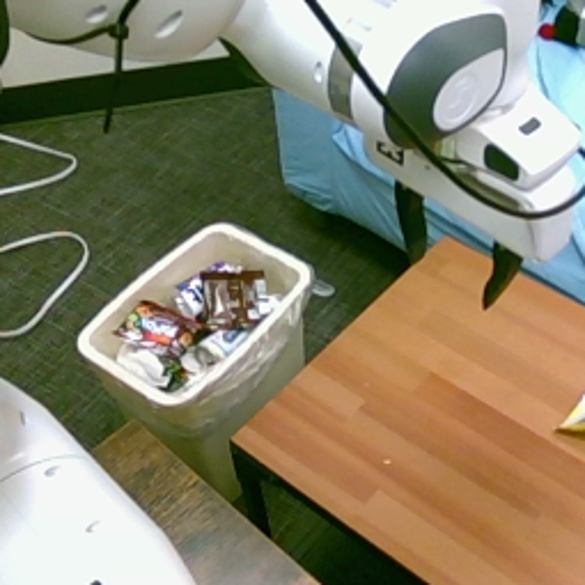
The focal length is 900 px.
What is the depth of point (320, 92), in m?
0.595
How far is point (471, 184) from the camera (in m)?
0.721
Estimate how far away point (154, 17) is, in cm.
35.9
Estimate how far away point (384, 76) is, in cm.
55.0
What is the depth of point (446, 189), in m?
0.746
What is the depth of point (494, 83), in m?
0.593
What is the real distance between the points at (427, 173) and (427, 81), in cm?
20.9
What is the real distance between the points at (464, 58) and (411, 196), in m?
0.256
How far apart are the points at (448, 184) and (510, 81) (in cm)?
11.9
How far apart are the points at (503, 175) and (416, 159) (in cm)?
10.4
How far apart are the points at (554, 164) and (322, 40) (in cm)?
20.0
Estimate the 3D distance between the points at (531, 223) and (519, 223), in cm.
1.3
